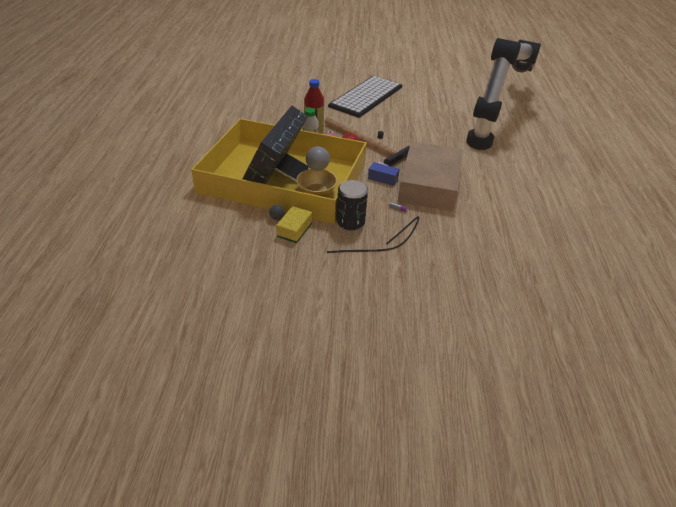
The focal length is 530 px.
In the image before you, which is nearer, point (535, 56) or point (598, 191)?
point (598, 191)

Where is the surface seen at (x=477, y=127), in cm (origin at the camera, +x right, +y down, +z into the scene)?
(43.5, -39.3, 163.3)

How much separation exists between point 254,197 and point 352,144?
348mm

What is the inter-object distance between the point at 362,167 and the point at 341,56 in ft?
2.766

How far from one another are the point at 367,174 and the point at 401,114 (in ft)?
1.317

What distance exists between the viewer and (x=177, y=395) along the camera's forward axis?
0.968 metres

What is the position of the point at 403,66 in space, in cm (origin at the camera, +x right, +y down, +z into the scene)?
(26.5, -75.6, 212.3)

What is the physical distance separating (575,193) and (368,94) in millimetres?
796

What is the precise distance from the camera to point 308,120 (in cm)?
154.8

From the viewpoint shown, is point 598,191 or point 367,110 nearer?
point 598,191

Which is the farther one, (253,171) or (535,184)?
(535,184)

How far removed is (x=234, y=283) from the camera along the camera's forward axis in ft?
3.890

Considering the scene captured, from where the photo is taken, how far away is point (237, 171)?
151.2 centimetres

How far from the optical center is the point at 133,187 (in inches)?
56.84

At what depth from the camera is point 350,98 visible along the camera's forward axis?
185.5 centimetres

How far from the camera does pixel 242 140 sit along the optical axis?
1641mm

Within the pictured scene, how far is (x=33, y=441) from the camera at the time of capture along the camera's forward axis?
0.892 metres
